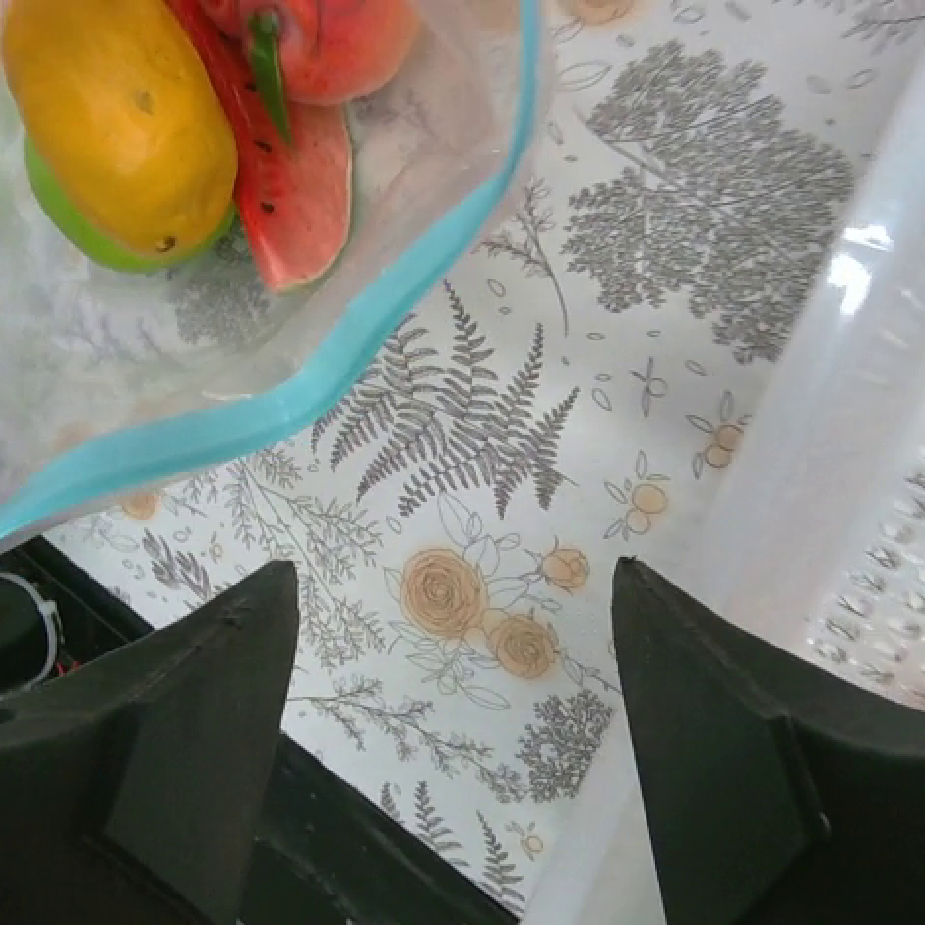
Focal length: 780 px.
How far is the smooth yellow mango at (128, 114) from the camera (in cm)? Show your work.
True size ≈ 5.5 cm
Edge pixels: (41, 153), (208, 79)
Size in the image = √((208 − 41)² + (153 − 79)²) = 183 px
Depth = focal length × true size / size in the image = 780 × 5.5 / 183 = 23.4 cm
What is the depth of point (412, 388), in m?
0.322
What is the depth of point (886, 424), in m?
0.249
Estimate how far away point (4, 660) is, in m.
0.393
